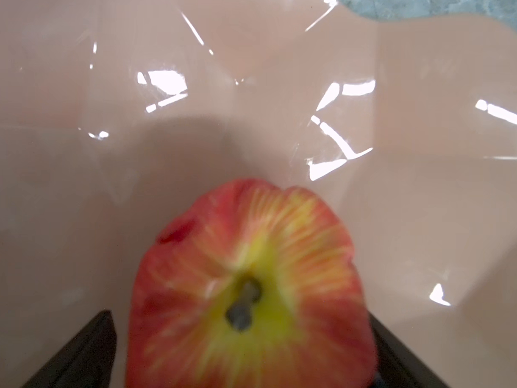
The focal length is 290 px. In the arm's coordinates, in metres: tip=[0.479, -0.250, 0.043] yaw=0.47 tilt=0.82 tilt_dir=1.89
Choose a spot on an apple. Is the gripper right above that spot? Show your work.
Apple: at (248, 319)
Going straight down, the gripper lands at: (230, 323)
Error right in the image ≈ -0.002 m
Error up in the image ≈ 0.007 m
Image right, in the arm's axes = (cos(yaw), sin(yaw)) = (cos(0.47), sin(0.47)) = (0.892, 0.453)
Image up, in the arm's axes = (-sin(yaw), cos(yaw)) = (-0.453, 0.892)
Move = error right × image right + error up × image up = -0.002 × (0.892, 0.453) + 0.007 × (-0.453, 0.892) = (-0.005, 0.005) m
Target = tip + move = (0.479, -0.250) + (-0.005, 0.005) = (0.474, -0.245) m
Length of the move = √((-0.005)² + 0.005²) = 0.007 m
Lined up (within 0.02 m)? 0.007 < 0.02, so yes
